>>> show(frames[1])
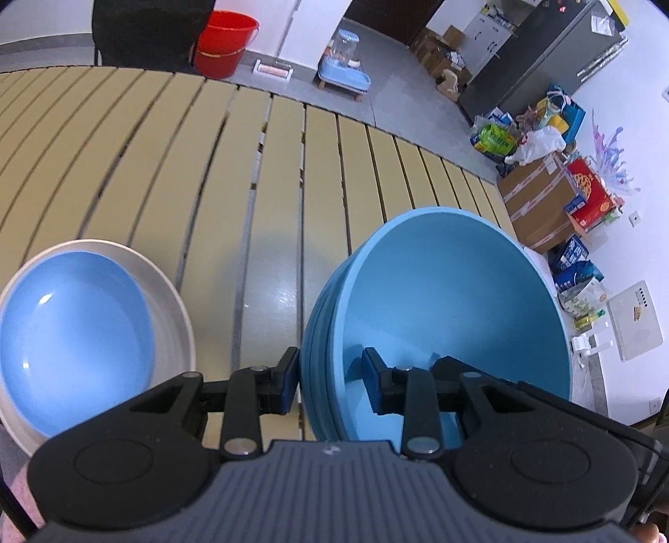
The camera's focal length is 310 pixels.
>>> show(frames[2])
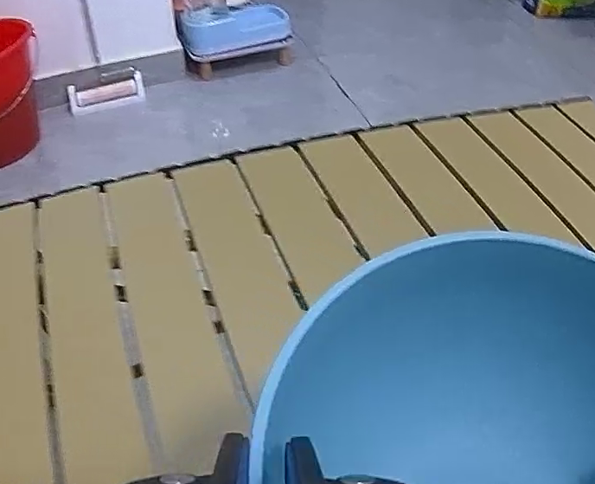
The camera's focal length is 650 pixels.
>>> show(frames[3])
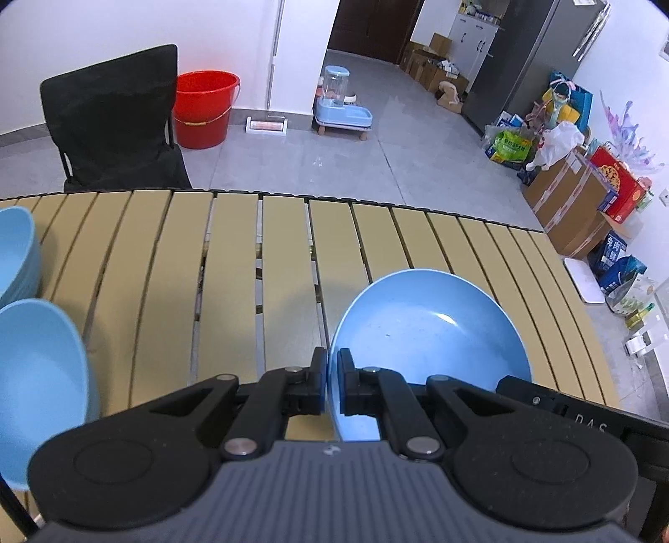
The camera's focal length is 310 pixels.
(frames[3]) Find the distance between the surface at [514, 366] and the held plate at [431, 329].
around 68 millimeters
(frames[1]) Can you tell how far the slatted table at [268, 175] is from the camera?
around 359 millimeters
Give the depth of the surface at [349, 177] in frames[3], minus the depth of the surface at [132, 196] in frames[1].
1046 millimeters
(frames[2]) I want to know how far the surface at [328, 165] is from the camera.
around 561 millimeters
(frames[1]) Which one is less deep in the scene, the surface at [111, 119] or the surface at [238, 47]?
the surface at [111, 119]
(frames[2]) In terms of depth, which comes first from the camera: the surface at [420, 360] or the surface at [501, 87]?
the surface at [420, 360]
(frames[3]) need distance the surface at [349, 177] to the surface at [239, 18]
around 913 millimeters
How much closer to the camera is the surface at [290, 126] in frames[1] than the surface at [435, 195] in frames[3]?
991 millimeters
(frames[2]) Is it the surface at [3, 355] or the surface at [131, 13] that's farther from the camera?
the surface at [131, 13]
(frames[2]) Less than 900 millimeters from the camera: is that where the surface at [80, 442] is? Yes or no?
yes
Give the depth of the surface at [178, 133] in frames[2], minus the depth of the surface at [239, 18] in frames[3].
594 millimeters
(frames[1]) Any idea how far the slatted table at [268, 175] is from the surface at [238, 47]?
around 1222 millimeters
